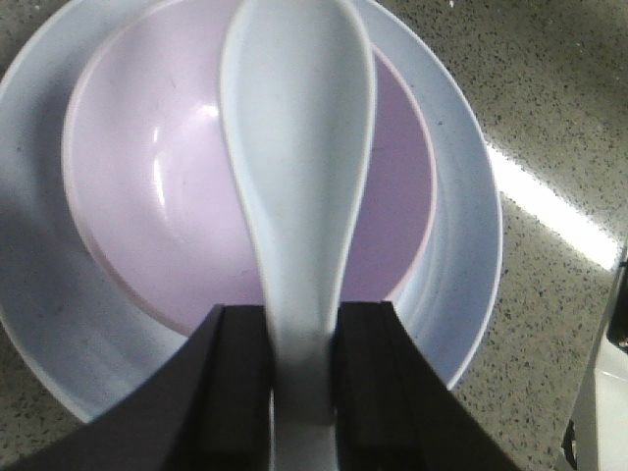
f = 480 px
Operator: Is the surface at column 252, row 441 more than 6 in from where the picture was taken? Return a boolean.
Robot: false
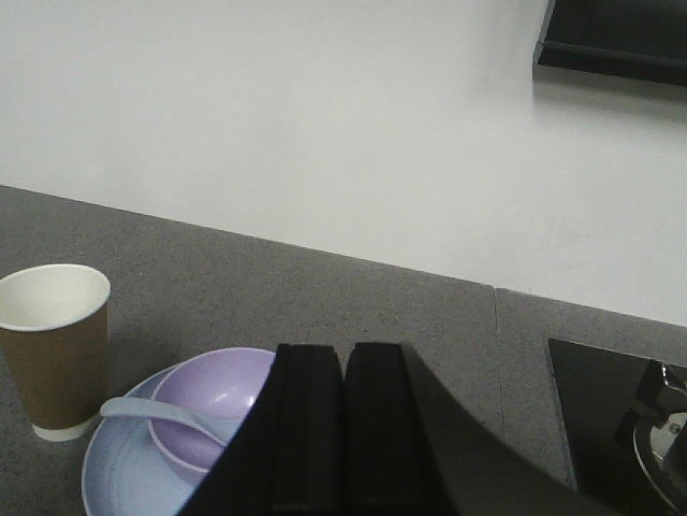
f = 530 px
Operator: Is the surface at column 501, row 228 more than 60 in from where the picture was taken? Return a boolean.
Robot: false
